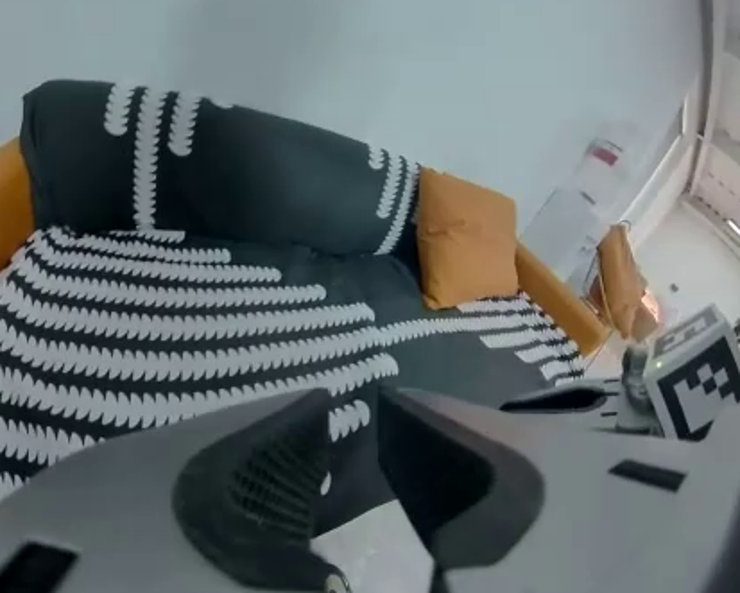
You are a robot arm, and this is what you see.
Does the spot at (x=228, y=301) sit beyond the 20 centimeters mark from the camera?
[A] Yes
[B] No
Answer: A
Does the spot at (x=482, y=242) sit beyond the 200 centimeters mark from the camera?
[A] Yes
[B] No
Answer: B
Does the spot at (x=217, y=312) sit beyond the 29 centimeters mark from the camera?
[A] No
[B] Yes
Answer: B
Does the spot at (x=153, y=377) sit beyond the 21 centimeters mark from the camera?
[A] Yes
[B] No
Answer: A
